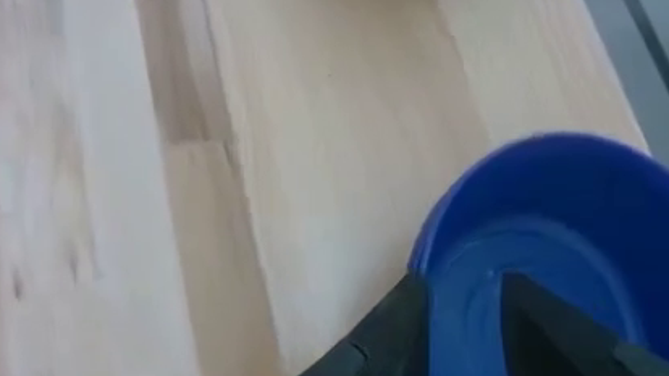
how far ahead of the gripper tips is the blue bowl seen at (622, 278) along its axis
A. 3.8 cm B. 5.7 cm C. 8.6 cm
B
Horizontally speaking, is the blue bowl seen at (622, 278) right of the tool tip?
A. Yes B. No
A
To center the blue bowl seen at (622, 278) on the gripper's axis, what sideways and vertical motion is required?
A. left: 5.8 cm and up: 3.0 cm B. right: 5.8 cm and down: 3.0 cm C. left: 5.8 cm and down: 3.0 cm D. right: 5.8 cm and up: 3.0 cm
B
